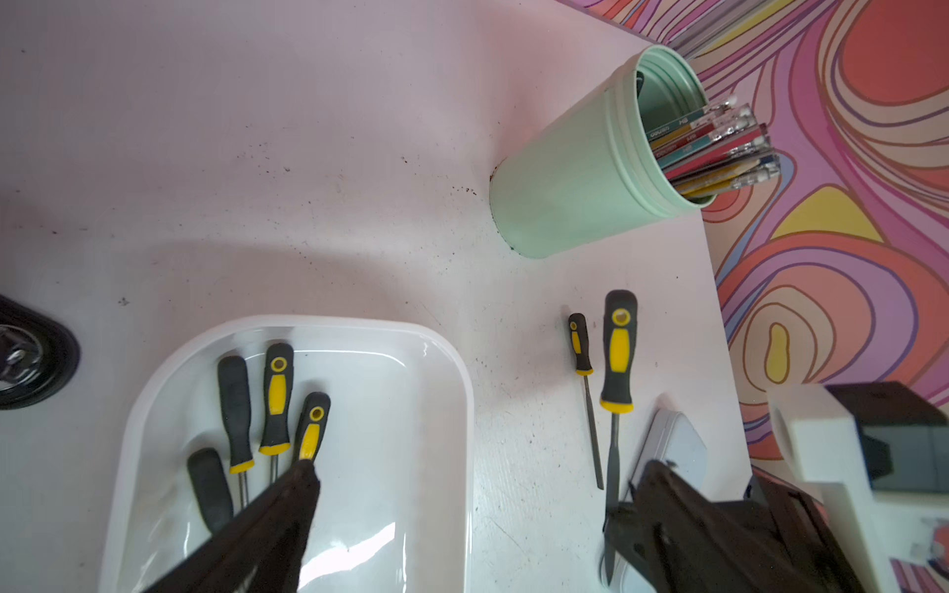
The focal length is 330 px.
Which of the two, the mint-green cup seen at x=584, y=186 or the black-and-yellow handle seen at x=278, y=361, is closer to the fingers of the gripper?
black-and-yellow handle
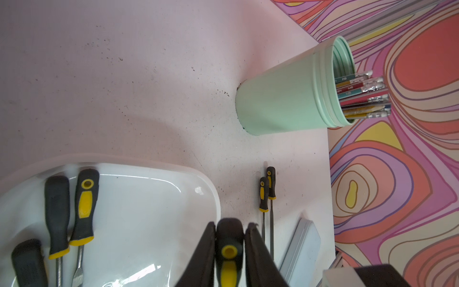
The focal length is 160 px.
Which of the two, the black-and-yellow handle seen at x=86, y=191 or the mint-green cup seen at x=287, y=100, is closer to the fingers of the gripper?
black-and-yellow handle
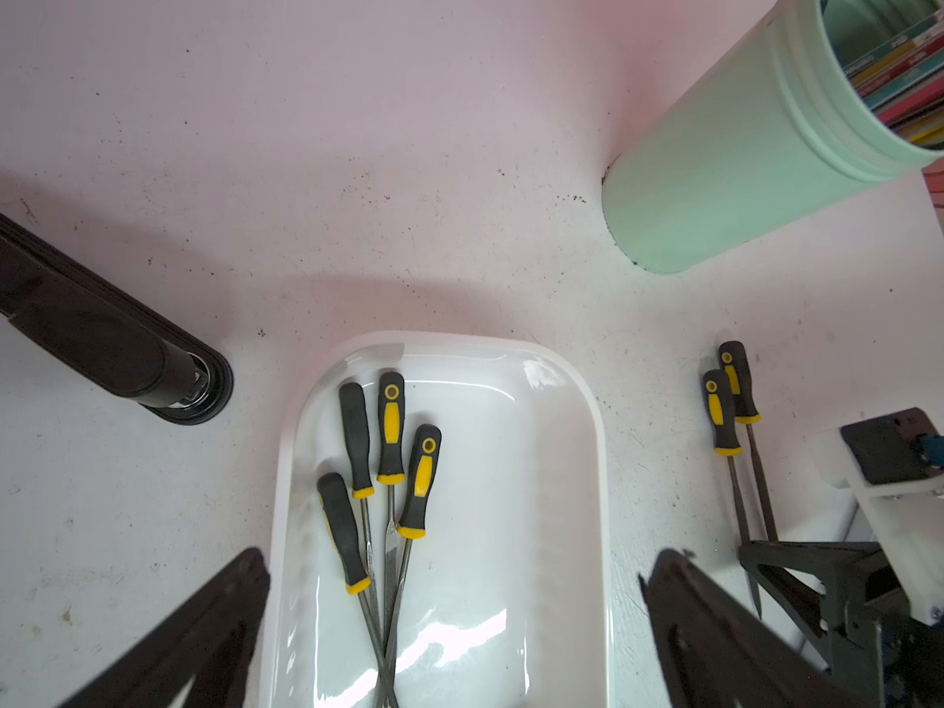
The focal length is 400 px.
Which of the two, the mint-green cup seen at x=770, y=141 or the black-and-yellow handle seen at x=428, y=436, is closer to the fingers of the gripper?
black-and-yellow handle
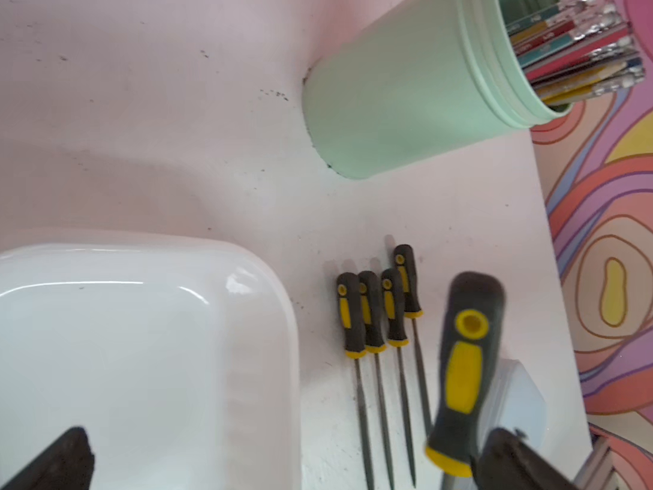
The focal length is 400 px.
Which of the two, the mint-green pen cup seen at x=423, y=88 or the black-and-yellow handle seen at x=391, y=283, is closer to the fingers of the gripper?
mint-green pen cup
